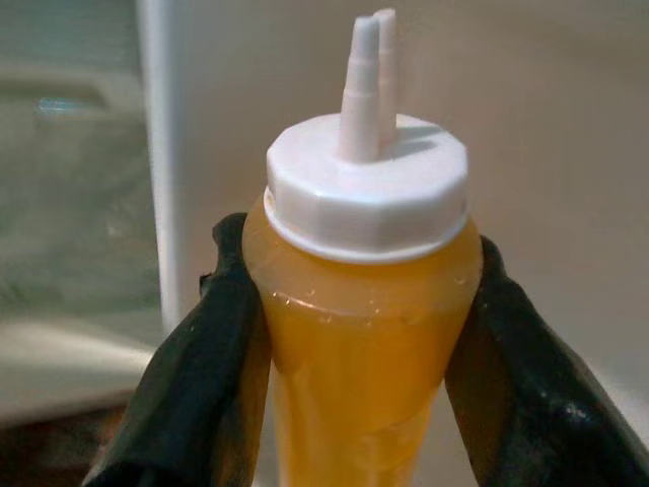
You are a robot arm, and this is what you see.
**Question:** Need to know the nearer one: the surface at (47, 281) or the yellow sauce bottle at (357, 305).
**Answer:** the yellow sauce bottle at (357, 305)

**Question:** Checking: how far is the surface at (280, 165) from the yellow sauce bottle at (357, 305)?
**Answer:** about 25 millimeters

**Question:** What's the distance from my viewpoint to the surface at (24, 316)?
**Answer:** about 348 millimeters

**Question:** depth of the surface at (331, 424)
**Answer:** about 78 millimeters

**Question:** how far is it the surface at (291, 210) to the surface at (331, 424)
**Answer:** about 44 millimeters

**Question:** Need depth of the surface at (291, 210) from the camera.
**Answer:** about 63 millimeters

**Question:** How far is the surface at (406, 245) away from the surface at (283, 170)?
**Answer:** about 22 millimeters

